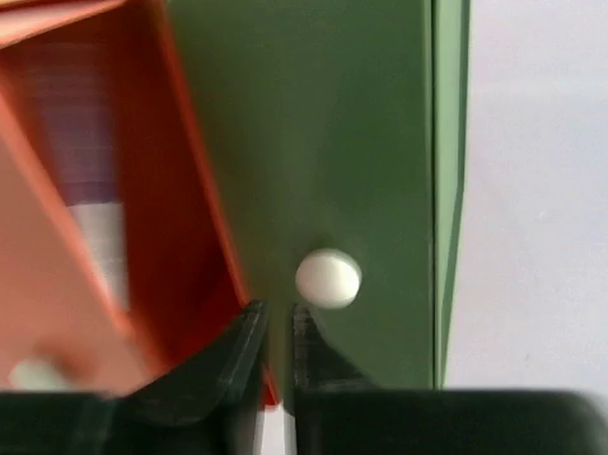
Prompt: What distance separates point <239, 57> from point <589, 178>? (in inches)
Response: 16.0

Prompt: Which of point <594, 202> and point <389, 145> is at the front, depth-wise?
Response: point <389, 145>

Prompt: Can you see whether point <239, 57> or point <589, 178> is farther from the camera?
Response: point <589, 178>

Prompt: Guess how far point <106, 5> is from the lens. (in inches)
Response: 5.6

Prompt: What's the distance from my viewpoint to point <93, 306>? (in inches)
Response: 5.2

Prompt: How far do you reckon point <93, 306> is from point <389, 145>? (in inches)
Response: 3.7

